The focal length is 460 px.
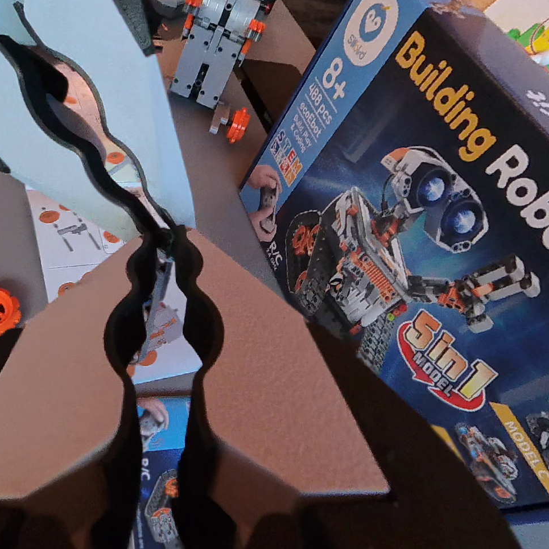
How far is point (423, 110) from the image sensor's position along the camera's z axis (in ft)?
0.980

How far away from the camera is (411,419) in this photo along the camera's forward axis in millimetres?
82

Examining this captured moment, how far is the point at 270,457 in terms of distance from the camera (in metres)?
0.071

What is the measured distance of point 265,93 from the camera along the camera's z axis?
609 mm

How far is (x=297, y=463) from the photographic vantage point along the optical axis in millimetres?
71

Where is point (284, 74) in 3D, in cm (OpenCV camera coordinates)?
(0.1, -27.6, 65.6)

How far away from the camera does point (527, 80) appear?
0.282 metres

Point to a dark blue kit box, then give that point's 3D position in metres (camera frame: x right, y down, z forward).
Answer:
(478, 262), at (0.101, -0.006, 0.278)

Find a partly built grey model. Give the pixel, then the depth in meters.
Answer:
[218,37], 0.474 meters

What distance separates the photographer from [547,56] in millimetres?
365

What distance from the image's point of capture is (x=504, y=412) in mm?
273
